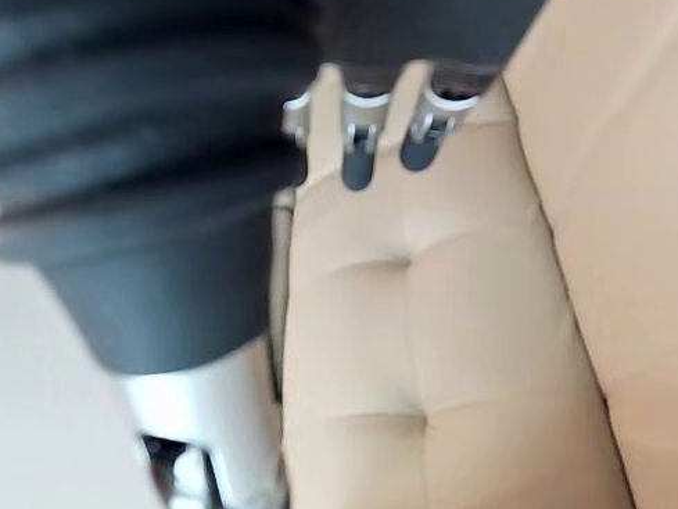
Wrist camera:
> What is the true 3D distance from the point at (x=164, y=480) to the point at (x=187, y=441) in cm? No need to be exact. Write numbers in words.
One centimetre.
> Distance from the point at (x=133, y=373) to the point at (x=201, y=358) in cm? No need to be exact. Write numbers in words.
One centimetre.
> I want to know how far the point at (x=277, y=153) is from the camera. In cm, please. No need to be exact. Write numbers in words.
Six centimetres.
